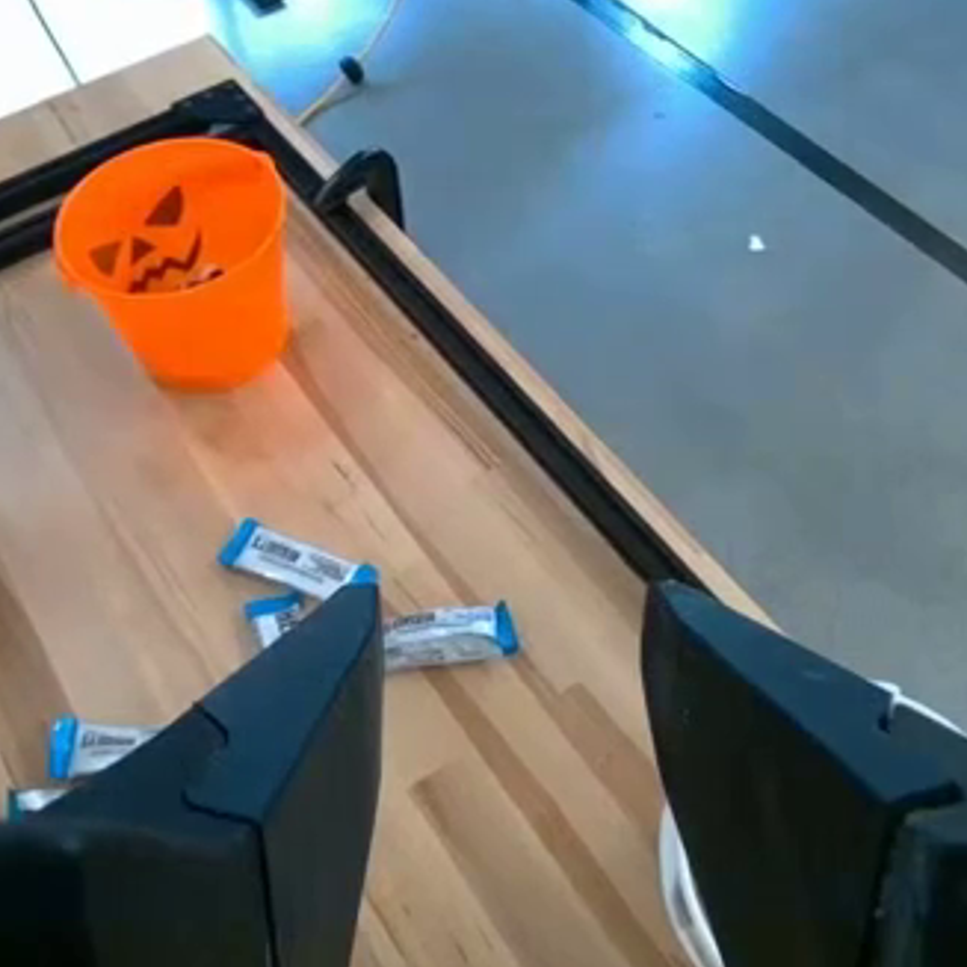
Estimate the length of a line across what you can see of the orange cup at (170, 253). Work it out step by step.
Real size ~ 16.8 cm
Edge pixels: (167, 140), (174, 385)
Size in pixels = sqrt((174 - 167)**2 + (385 - 140)**2) = 245 px
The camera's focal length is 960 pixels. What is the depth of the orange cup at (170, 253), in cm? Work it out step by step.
Depth = focal length * real size / size in pixels = 960 * 16.8 / 245 = 65.8 cm
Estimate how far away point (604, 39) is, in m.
2.340
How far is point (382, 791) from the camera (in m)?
0.517
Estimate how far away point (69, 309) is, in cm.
72.2
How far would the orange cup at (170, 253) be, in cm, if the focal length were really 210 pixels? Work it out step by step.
Depth = focal length * real size / size in pixels = 210 * 16.8 / 245 = 14.4 cm
